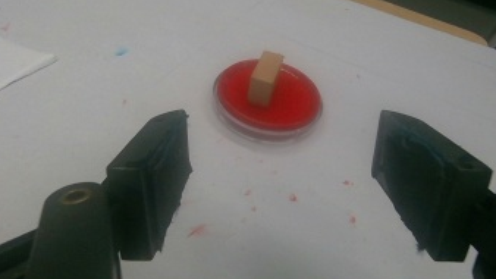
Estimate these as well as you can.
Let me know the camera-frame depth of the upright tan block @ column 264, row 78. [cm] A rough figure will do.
20

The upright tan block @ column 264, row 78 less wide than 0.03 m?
yes

